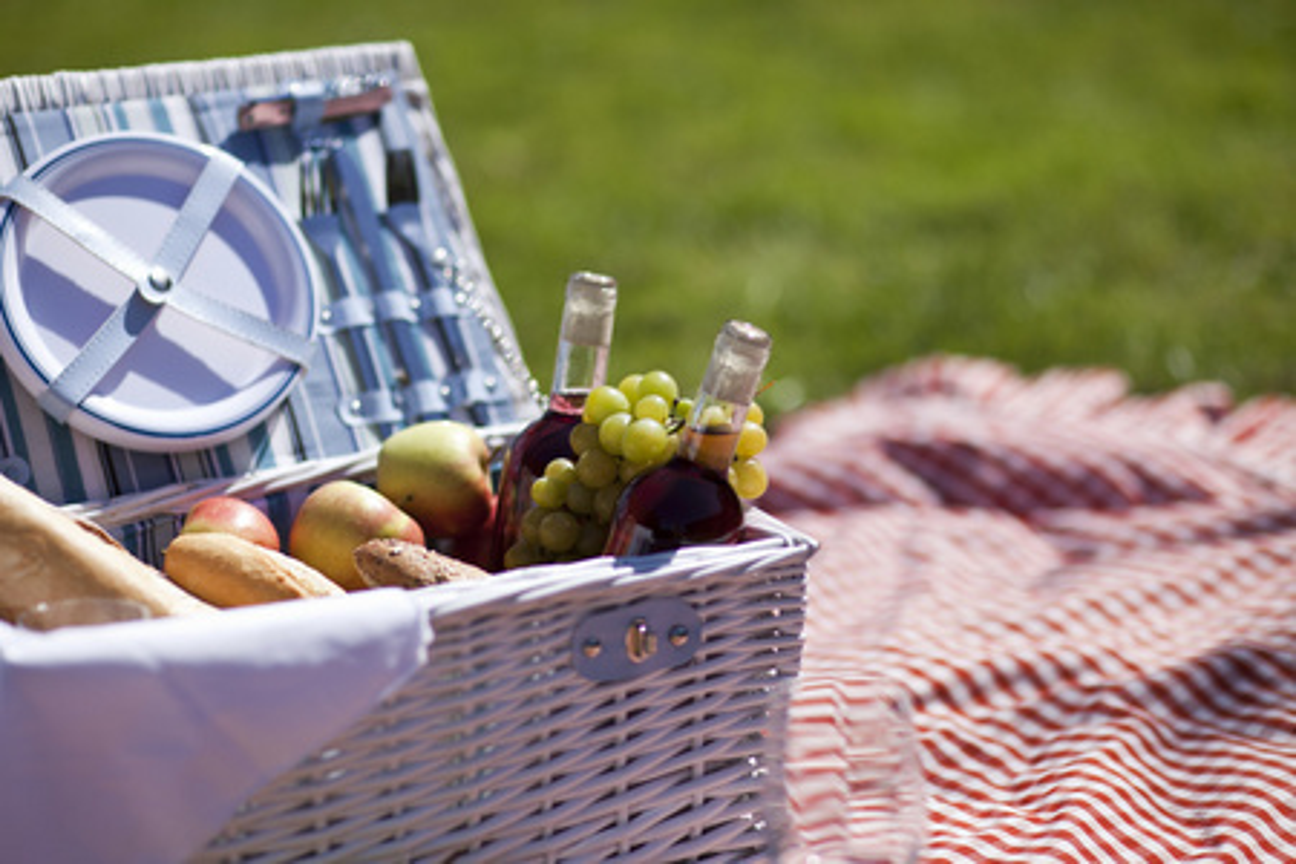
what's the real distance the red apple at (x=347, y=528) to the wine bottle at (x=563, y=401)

~0.15 meters

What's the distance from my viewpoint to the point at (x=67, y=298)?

Looks like 1.33 meters.

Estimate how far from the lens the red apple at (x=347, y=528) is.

1.25 meters.

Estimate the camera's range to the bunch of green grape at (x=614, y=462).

About 1.20 meters.

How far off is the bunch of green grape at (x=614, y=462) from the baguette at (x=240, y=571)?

About 0.22 meters apart.

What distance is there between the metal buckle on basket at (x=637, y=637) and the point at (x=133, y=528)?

About 0.36 meters.

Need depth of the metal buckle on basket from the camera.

Roughly 1.12 meters.

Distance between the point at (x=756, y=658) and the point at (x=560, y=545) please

Looks like 0.13 meters.

